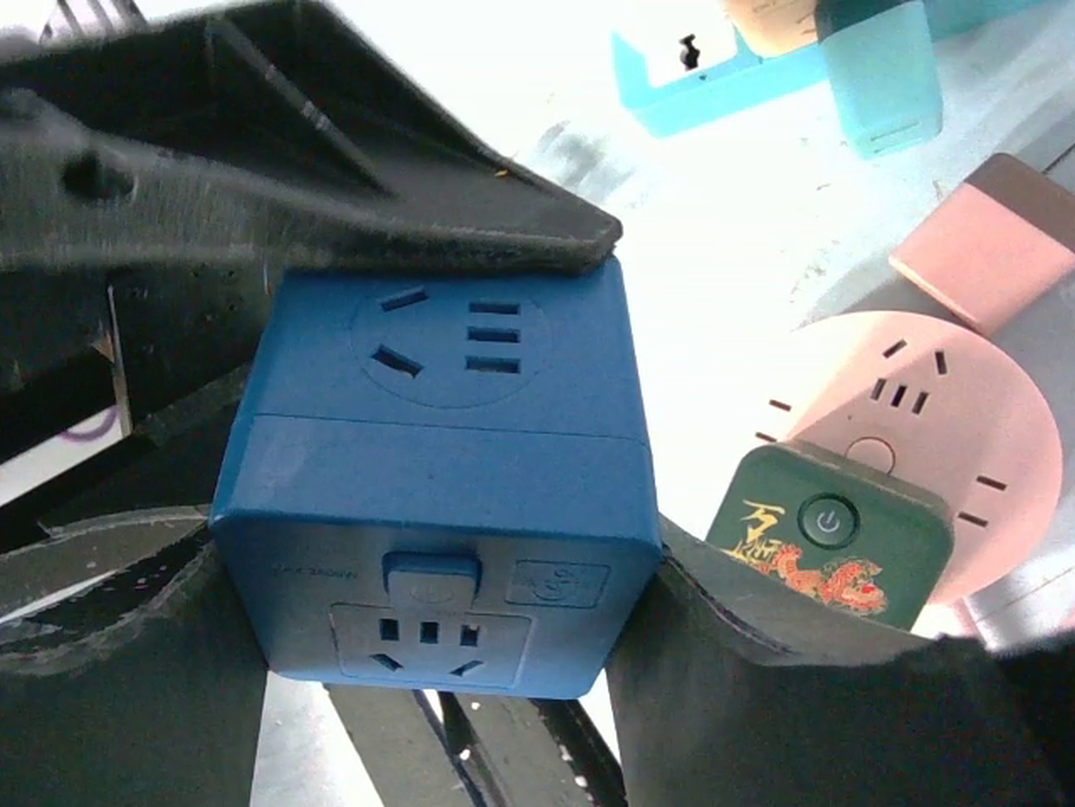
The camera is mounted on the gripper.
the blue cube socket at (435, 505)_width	5.6 centimeters
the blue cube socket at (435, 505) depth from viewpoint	9.0 centimeters
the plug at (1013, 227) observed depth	22.2 centimeters
